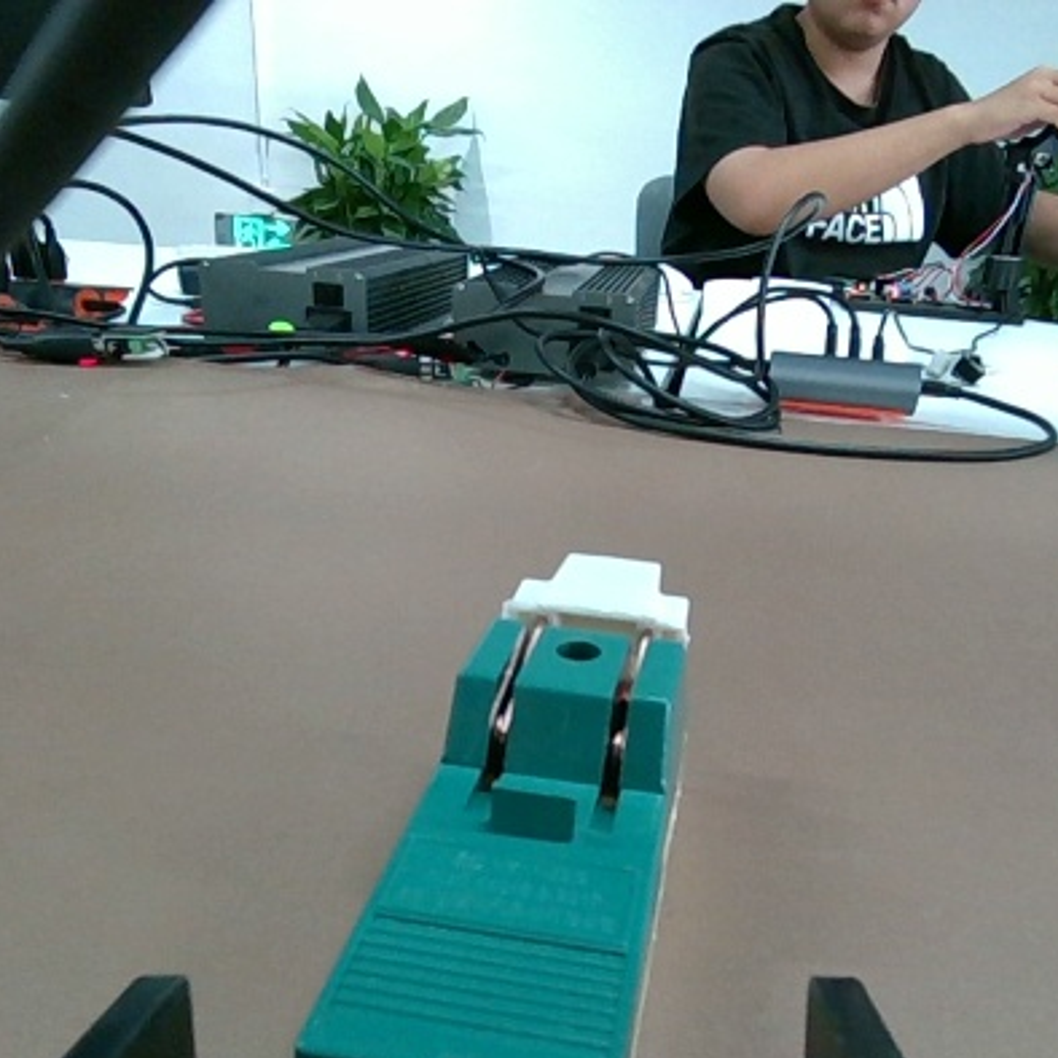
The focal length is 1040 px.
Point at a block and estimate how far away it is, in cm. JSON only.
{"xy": [527, 917], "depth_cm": 15.9}
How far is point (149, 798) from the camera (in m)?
0.231
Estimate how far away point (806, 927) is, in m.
0.205
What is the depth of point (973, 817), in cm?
24.4
